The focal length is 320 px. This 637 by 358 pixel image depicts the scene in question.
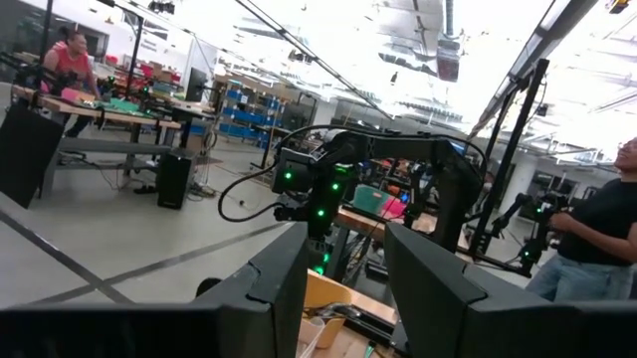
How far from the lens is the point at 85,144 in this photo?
114.53 inches

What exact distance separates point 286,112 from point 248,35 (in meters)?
1.37

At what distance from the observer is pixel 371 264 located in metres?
2.78

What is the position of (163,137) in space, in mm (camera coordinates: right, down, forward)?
(-1983, -555, 4057)

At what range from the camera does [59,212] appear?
8.714 feet

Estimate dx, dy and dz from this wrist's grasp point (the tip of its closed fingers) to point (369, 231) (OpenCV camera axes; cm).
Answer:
(25.6, 25.0, 163.7)

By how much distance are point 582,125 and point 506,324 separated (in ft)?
18.71

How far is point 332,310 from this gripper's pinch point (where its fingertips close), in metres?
0.58

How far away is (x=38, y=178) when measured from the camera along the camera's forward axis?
8.217ft

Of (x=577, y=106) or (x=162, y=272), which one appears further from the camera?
(x=577, y=106)

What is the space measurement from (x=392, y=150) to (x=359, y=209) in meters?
1.44

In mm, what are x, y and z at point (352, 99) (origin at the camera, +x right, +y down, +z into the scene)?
(527, -1335, 5269)

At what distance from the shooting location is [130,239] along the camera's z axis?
258.1cm

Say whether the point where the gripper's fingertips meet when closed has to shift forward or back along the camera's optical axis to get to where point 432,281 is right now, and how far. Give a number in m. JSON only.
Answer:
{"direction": "back", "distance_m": 0.038}

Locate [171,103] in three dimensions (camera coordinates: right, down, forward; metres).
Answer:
(-1.886, -0.985, 4.063)

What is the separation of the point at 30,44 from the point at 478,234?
4628 mm

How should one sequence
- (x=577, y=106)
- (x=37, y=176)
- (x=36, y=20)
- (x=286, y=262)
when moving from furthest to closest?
(x=577, y=106)
(x=36, y=20)
(x=37, y=176)
(x=286, y=262)

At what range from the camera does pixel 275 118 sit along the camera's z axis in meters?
5.55

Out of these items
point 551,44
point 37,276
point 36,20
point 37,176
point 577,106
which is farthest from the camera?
point 577,106

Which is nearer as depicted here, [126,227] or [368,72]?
[126,227]

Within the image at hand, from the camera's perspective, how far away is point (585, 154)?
4422 mm

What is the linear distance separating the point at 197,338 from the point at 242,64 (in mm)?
5781

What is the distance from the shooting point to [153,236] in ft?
9.03

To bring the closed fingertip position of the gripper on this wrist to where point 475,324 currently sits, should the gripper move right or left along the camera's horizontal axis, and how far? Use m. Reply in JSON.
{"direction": "right", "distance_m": 0.017}

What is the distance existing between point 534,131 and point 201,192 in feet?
15.34

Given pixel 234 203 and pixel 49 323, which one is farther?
pixel 234 203

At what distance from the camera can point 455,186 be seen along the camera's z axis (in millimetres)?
604
